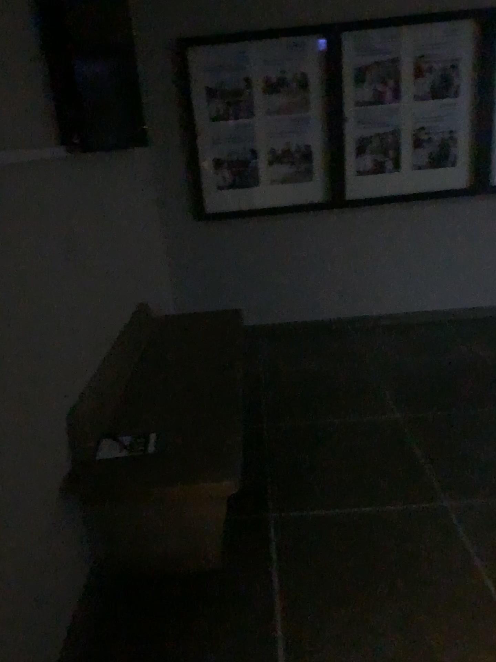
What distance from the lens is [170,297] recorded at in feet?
13.1

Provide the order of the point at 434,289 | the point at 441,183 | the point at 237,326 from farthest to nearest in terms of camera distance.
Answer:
the point at 434,289 > the point at 441,183 > the point at 237,326

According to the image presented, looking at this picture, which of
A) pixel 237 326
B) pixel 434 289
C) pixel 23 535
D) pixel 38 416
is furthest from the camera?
pixel 434 289

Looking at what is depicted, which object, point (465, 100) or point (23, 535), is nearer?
point (23, 535)

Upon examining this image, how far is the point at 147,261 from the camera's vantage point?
3.38 metres

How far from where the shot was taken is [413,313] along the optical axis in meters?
4.06

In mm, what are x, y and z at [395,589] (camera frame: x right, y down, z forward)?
(472, 845, 1745)

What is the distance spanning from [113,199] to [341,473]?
67.0 inches

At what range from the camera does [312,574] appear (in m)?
1.84

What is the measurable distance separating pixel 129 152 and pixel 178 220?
0.73 metres

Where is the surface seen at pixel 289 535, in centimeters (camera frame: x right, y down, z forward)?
(16, 78, 203)

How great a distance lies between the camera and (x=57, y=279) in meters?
1.85

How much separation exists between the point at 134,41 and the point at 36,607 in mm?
3188

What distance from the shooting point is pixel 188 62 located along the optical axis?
3.49 m

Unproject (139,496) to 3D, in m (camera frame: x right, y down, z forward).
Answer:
(-0.32, 0.52, 1.65)

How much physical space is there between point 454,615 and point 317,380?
170 centimetres

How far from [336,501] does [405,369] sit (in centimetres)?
130

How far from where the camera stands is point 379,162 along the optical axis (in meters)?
3.73

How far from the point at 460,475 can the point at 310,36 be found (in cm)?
275

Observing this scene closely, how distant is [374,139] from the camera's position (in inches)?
145

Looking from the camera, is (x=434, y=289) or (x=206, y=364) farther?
(x=434, y=289)

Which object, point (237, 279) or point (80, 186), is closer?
point (80, 186)

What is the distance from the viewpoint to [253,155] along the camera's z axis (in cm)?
369
